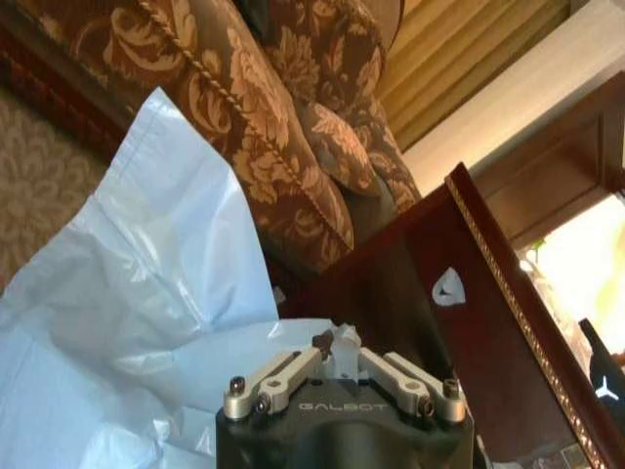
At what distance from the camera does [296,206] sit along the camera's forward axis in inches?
39.95

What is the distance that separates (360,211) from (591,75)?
2083 millimetres

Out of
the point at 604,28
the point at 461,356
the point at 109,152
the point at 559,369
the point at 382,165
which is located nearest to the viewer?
the point at 559,369

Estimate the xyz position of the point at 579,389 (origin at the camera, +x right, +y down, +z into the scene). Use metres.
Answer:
(0.394, 0.172, 0.474)

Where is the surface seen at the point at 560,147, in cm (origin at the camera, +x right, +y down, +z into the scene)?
(177.0, -49.2, 230.4)

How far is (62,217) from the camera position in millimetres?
748

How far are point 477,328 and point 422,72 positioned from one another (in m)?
2.808

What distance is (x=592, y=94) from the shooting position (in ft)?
6.876

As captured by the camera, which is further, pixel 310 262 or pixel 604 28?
pixel 604 28

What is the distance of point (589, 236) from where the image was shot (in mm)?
2598

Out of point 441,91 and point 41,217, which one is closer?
point 41,217

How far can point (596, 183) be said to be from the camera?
8.252ft

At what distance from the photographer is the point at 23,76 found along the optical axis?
2.188ft

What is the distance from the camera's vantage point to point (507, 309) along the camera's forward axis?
56.2cm

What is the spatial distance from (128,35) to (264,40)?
2.454 ft

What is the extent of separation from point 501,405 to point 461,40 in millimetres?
2952

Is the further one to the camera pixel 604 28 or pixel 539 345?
pixel 604 28

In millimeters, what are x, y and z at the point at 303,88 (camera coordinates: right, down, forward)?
(-65, -515, 1469)

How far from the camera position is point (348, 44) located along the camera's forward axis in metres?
1.506

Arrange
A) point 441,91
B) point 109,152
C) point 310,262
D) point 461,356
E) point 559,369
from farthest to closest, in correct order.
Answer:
point 441,91 > point 310,262 > point 109,152 > point 461,356 > point 559,369

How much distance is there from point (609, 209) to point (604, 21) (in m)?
1.073

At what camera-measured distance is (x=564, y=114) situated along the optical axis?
2.177 meters

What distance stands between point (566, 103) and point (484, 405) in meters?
2.436
